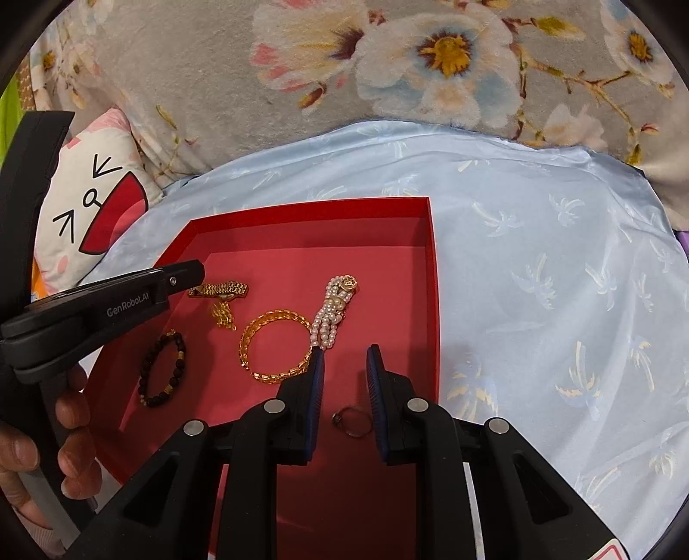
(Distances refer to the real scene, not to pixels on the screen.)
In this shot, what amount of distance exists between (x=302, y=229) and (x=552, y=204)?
0.254 metres

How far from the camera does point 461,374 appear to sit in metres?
0.144

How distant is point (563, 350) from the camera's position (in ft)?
0.436

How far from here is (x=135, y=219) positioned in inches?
15.73

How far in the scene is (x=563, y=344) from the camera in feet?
0.445

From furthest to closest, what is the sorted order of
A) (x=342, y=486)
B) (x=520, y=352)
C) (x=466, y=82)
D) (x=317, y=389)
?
(x=466, y=82) > (x=520, y=352) > (x=342, y=486) > (x=317, y=389)

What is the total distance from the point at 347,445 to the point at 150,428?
0.158m

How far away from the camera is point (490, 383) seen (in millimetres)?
136

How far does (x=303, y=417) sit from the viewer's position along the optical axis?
0.075m

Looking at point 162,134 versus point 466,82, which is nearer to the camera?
point 466,82

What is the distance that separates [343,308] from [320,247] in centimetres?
8.1

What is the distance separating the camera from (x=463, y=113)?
0.941ft

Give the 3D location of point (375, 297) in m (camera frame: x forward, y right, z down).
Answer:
(0.196, 0.022, 0.005)

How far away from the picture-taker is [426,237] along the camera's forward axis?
192 millimetres

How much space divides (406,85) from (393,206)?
0.728 ft

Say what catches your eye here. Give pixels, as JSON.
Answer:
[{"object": "red tray", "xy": [433, 276]}, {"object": "black bead bracelet", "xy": [164, 371]}, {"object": "silver ring", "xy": [351, 420]}, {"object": "small gold chain", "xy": [223, 317]}, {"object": "cat-face pillow", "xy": [95, 207]}, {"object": "gold bracelet", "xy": [267, 345]}]

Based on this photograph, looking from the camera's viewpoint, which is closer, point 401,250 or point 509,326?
point 509,326

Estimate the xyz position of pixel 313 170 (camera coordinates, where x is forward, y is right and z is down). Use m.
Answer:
(0.302, -0.040, -0.146)
